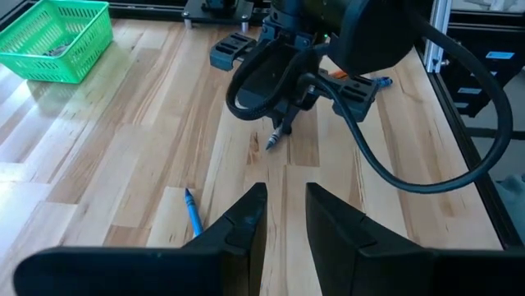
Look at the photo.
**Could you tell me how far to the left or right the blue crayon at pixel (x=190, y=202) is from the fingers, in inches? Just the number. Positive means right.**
-3.5

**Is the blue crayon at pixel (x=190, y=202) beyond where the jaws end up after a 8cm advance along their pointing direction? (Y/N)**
Y

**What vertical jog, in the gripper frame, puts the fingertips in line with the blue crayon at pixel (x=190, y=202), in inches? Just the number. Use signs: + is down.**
3.7

